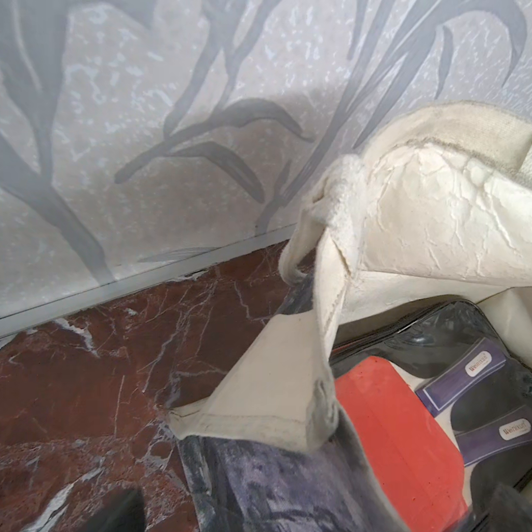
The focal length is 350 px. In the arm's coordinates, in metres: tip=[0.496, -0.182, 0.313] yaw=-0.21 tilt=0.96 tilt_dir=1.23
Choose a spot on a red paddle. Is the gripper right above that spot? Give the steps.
Red paddle: pixel (397, 448)
Going straight down, the gripper lands at: (266, 505)
Offset right in the image ≈ 0.101 m
Offset up in the image ≈ 0.039 m
Image right, in the arm's axes = (cos(yaw), sin(yaw)) = (cos(-0.21), sin(-0.21)) = (0.978, -0.208)
Image up, in the arm's axes = (-sin(yaw), cos(yaw)) = (0.208, 0.978)
Move = offset right × image right + offset up × image up = 0.101 × (0.978, -0.208) + 0.039 × (0.208, 0.978) = (0.107, 0.017) m
Goal = tip + move = (0.496, -0.182) + (0.107, 0.017) = (0.603, -0.165) m
Length of the move = √(0.107² + 0.017²) = 0.108 m
Lined up (within 0.02 m)? 0.108 ≥ 0.02, so no
